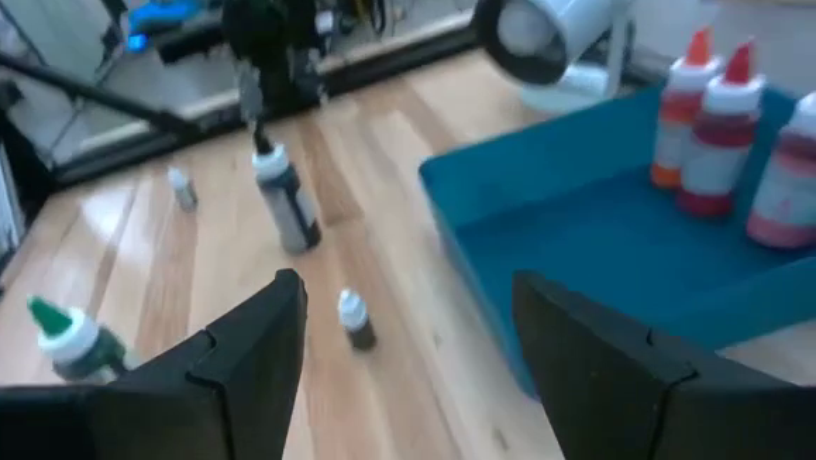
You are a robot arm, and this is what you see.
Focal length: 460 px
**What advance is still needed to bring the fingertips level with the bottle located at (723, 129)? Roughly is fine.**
approx. 19 centimetres

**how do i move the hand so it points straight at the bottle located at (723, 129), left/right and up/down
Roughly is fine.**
right 21 centimetres / up 0 centimetres

